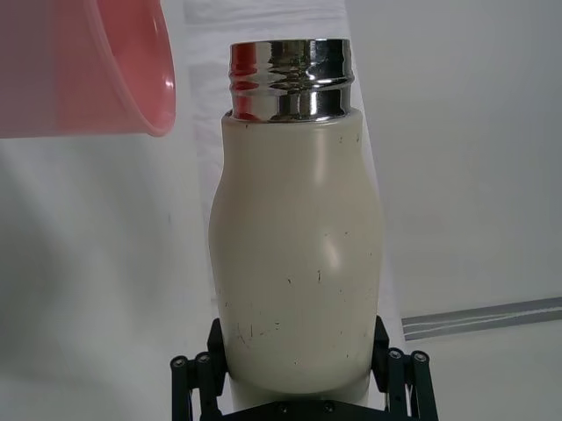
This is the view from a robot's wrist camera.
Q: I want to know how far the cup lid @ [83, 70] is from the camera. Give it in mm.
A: 86 mm
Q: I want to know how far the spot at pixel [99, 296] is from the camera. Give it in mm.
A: 219 mm
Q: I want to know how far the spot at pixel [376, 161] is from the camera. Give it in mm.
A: 834 mm
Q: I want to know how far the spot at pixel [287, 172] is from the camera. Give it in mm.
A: 110 mm
